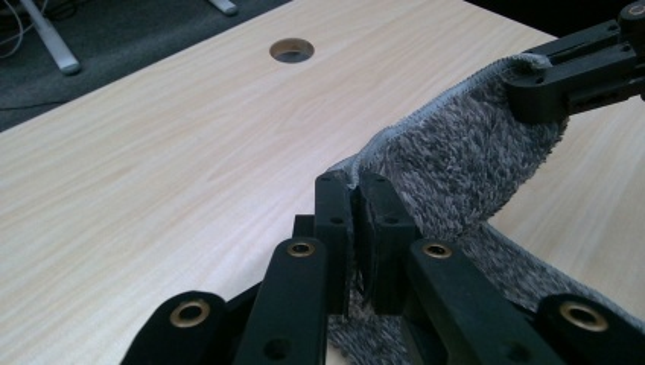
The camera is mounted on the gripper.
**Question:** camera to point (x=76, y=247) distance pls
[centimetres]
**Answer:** 23 cm

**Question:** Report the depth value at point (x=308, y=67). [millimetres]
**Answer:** 351 mm

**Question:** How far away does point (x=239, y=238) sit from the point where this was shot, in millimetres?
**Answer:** 233 mm

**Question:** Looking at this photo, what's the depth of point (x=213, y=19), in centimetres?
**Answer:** 161 cm

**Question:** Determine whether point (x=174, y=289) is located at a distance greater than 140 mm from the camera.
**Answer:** yep

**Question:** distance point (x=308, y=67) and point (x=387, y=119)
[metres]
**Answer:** 0.11 m

